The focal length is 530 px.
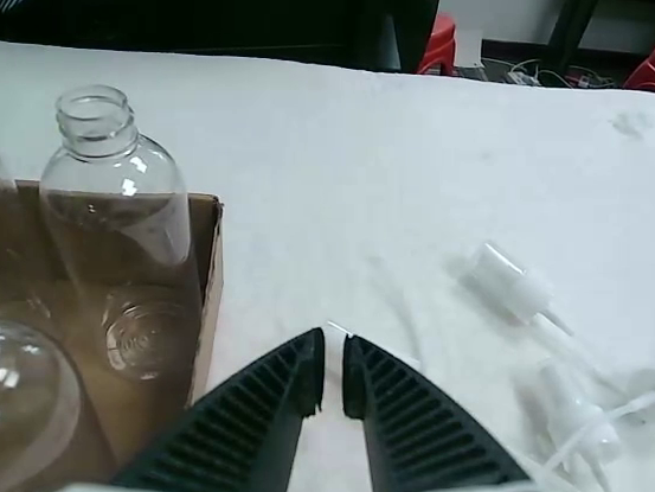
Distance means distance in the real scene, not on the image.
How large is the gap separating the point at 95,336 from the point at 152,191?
82mm

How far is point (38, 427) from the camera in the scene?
11.1cm

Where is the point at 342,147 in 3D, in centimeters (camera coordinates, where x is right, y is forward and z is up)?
(1.0, 33.7, 6.2)

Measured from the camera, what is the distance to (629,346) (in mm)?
245

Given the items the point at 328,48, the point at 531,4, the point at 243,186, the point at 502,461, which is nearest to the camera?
the point at 502,461

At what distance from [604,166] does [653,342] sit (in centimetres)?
14.4

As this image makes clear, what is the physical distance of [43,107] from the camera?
0.339m

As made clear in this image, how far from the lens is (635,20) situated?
1.836 meters

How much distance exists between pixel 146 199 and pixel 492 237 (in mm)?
195

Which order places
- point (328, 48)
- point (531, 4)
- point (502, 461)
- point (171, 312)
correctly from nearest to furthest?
point (502, 461) < point (171, 312) < point (328, 48) < point (531, 4)

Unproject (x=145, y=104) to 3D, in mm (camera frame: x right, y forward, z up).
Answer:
(-115, 350, 89)

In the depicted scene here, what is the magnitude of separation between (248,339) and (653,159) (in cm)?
30.5

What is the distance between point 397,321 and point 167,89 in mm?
229

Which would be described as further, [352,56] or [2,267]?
[352,56]

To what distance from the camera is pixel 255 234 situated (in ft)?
0.910

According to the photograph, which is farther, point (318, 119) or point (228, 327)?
point (318, 119)

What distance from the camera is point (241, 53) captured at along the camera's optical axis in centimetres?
57.9

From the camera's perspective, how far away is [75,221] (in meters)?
0.158

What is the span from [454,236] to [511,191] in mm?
60

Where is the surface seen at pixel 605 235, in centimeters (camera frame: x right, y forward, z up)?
(16.0, 30.0, 0.6)

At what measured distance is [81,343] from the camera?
8.68 inches

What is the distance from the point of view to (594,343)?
245mm

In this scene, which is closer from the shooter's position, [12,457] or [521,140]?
[12,457]
